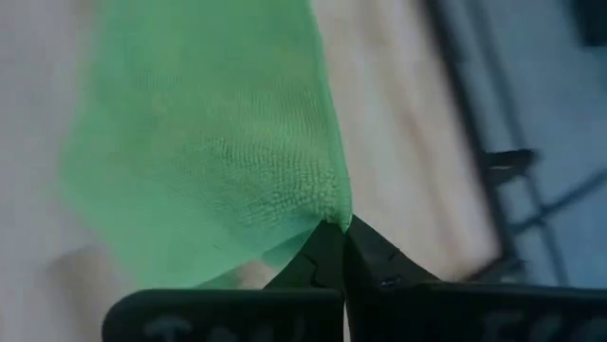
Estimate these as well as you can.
Operator: Depth estimate for point [103, 178], please. Use cm.
Robot: 26.6 cm
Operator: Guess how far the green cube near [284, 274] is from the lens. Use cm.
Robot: can't see any green cube
Operator: Locate the towel with one point.
Robot: [331, 211]
Operator: Please identify which of point [370, 85] and point [534, 188] is nearest the camera.
Robot: point [370, 85]
